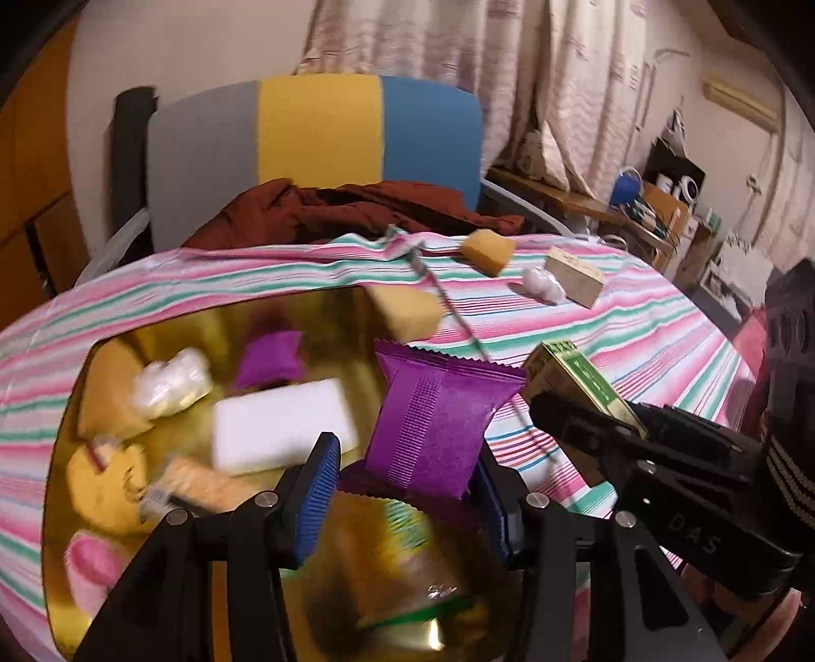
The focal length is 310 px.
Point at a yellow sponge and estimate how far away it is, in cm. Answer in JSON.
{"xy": [490, 251], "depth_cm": 40.9}
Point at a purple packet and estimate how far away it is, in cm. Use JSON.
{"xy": [439, 405], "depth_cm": 10.0}
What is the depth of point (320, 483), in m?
0.090
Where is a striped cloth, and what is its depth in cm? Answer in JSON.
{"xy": [643, 334], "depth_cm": 38.1}
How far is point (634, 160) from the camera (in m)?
1.349
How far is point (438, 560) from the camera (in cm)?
13.7
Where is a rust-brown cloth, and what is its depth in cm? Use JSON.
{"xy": [275, 212], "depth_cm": 48.8}
